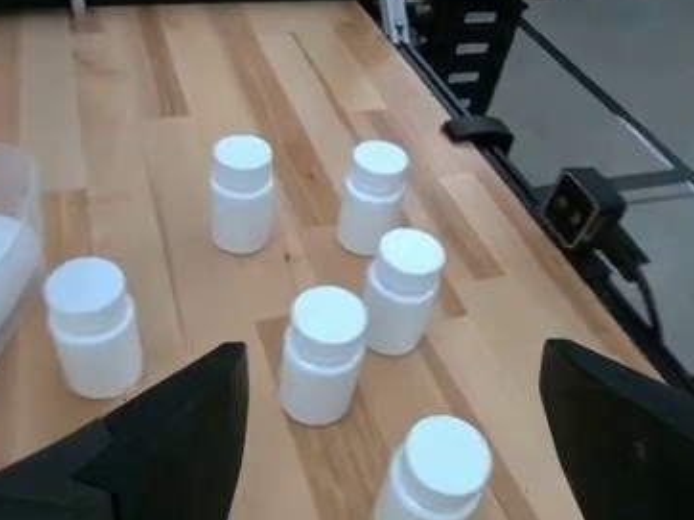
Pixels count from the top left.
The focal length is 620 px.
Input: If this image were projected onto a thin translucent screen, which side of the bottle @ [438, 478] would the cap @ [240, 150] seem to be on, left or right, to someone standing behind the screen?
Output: right
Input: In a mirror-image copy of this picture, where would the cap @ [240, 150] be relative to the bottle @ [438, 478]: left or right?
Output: right
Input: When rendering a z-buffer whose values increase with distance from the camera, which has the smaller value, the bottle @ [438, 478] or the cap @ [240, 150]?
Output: the bottle
